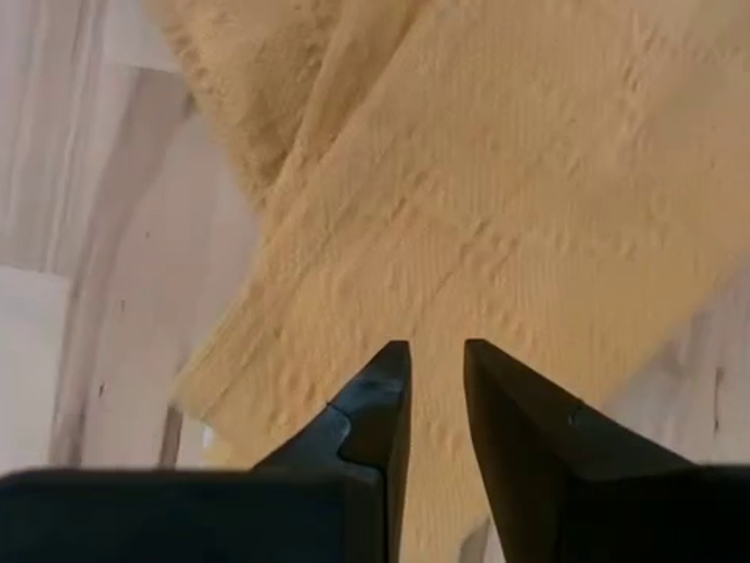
Input: So if I just push forward from here, do I pass within 0.023 m of the yellow towel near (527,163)?
[A] No
[B] Yes
Output: A
Input: how far in front of the tool tip is the yellow towel, along the approach
[A] 0.053 m
[B] 0.011 m
[C] 0.025 m
Output: A
